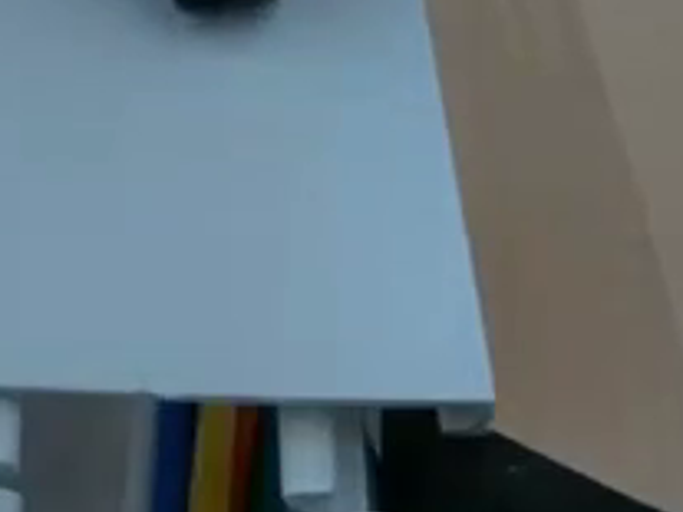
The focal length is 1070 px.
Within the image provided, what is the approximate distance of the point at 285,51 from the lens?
0.11m

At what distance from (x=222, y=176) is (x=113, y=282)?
0.01 m

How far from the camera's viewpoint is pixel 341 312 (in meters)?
0.09

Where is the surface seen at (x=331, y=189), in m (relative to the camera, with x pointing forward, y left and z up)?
(0.099, 0.001, 0.006)

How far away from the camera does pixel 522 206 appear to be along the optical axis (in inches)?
6.59

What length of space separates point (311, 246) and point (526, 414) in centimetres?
6.4

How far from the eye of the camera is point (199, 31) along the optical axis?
10.7 centimetres

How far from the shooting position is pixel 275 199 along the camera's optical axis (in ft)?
0.32

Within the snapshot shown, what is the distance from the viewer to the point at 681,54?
189mm

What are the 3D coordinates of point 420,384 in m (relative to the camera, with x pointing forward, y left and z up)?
(0.089, -0.006, -0.010)

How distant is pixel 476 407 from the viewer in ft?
0.29

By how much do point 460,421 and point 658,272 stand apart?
0.08 meters

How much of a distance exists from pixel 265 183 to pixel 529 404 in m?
0.07

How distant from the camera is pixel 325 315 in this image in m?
0.09

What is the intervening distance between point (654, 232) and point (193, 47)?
8.7 centimetres

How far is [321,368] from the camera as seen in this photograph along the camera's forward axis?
8.8 cm

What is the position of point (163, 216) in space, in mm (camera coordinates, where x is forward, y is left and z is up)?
(93, 16, 3)
